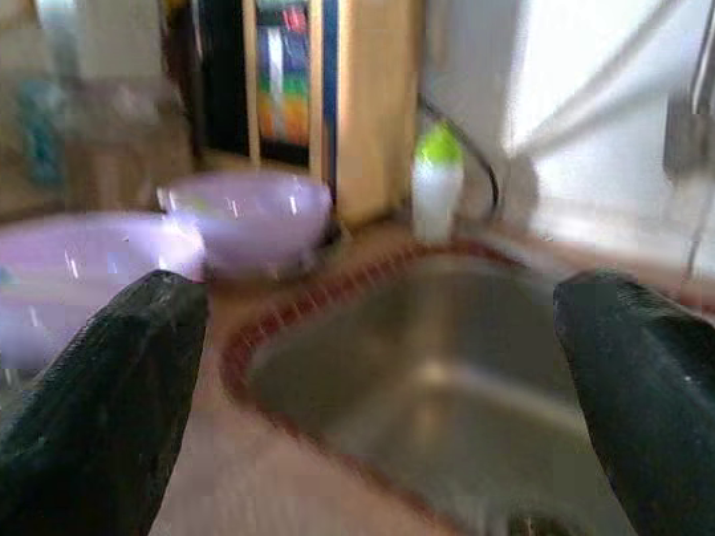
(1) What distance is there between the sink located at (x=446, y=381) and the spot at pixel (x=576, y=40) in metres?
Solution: Somewhere around 0.362 m.
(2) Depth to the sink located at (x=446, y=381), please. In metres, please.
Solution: 0.567 m.
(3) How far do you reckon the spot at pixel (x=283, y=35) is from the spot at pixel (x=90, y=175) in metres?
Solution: Estimated: 0.237 m.
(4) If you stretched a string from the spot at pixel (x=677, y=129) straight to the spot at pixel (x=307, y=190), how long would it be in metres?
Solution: The distance is about 0.313 m.
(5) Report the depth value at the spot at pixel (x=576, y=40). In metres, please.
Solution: Close to 0.513 m.
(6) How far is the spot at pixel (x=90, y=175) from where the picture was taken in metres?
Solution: Somewhere near 0.523 m.
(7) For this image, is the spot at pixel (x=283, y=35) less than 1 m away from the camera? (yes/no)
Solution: Yes
